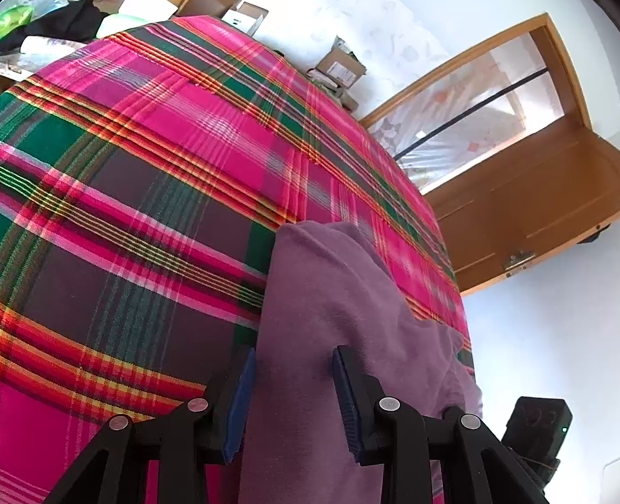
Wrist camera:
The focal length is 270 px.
**Question:** Tell me if the point at <219, 436> is nearer to the camera than 3 cm. True or false?
**Answer:** false

**Question:** The point at <151, 115> and the point at <308, 365>: distance?
**Answer:** approximately 19.9 cm

**Question:** Does the point at <325, 315> lie farther from the camera than the point at <151, 115>? True or false?
**Answer:** false

**Question:** need distance the point at <322, 300> to the point at <219, 436>
**Answer:** approximately 8.3 cm

**Question:** What distance is the point at <322, 300> from the camera at?
**Answer:** approximately 13.1 cm

**Question:** How far away from the viewer does the point at <83, 153> sit?
**Answer:** approximately 11.0 cm

**Question:** Estimate depth: the point at <295, 308>.
**Answer:** approximately 12.8 cm

